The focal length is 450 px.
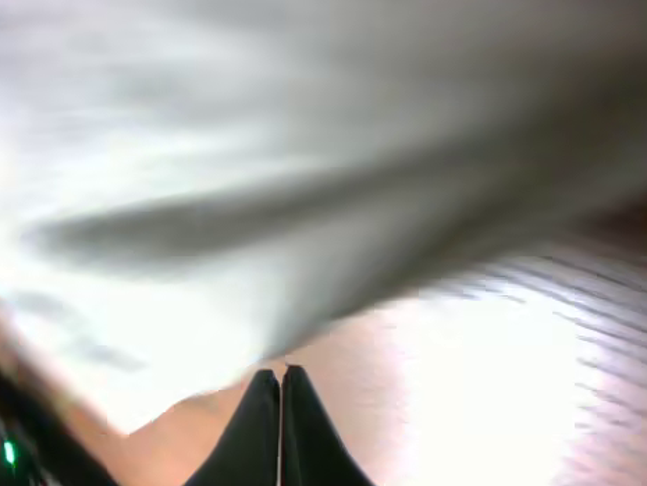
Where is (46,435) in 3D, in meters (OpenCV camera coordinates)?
(-0.250, 0.173, 0.384)

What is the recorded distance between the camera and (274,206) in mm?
114

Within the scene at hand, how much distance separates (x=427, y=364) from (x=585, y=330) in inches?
1.41

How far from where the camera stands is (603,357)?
0.289ft

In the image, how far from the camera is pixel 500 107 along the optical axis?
0.257ft

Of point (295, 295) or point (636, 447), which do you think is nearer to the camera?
point (636, 447)

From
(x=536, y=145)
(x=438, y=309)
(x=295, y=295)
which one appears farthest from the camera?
(x=295, y=295)

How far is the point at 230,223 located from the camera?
126 millimetres

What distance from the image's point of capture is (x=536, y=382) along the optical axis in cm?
9.8

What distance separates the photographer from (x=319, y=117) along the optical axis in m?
0.10

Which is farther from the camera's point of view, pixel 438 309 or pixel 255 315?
pixel 255 315

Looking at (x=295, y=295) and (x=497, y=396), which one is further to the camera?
(x=295, y=295)

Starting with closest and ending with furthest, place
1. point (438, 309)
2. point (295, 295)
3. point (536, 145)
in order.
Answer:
point (536, 145) < point (438, 309) < point (295, 295)

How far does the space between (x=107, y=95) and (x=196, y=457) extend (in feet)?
0.58

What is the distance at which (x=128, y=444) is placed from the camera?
0.28 meters

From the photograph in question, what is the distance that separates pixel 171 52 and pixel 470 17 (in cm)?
7.2

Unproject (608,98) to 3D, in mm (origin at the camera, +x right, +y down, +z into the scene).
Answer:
(42, -22, 71)

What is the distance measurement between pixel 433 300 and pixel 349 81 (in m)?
0.05

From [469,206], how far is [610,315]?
30 millimetres

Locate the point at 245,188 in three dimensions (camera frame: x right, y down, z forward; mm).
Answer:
(-21, -14, 117)

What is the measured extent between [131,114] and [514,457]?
13.6cm

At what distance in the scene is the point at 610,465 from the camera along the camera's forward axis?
97 millimetres

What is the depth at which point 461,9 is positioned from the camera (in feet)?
0.25
